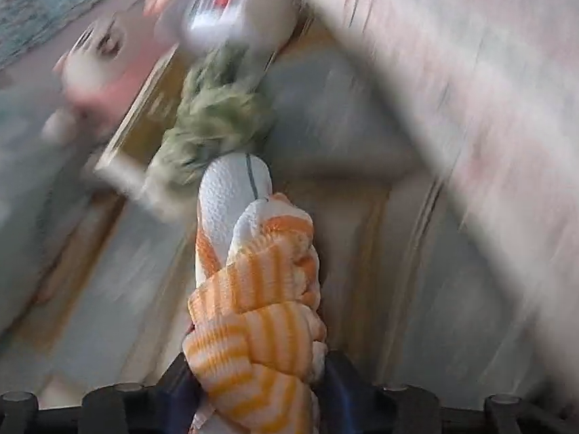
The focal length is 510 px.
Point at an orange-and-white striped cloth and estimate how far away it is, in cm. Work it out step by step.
Location: (256, 345)
Edge pixels: (184, 342), (324, 357)
Span in the image = √((324 - 184)² + (357 - 342)²) = 141 px
Physical span ≈ 3.4 cm
Depth = focal length · physical span / span in the image = 510 · 3.4 / 141 = 12.3 cm
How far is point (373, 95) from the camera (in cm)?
21.3
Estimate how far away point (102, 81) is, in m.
0.308
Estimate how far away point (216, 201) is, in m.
0.156
